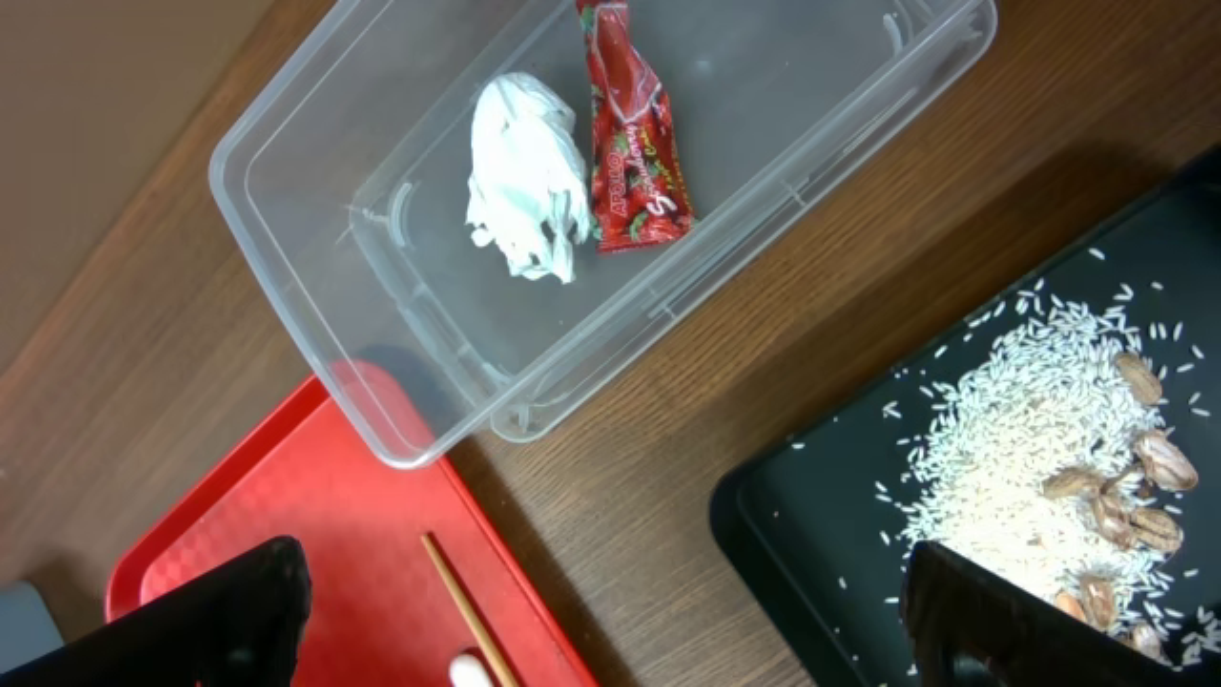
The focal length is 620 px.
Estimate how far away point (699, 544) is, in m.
0.322
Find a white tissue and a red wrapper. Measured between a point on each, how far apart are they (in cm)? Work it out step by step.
White tissue: at (527, 174), depth ~ 31.9 cm
Red wrapper: at (641, 203), depth ~ 31.1 cm
Offset across the image ~ 6.1 cm
Depth offset = 31.9 - 31.1 = 0.8 cm
Total distance = sqrt(offset across the image**2 + depth offset**2) = sqrt(6.1**2 + 0.8**2) = 6.2 cm
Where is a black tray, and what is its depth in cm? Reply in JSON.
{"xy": [798, 525], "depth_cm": 30.5}
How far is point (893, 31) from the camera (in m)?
0.291
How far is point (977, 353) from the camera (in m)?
0.281
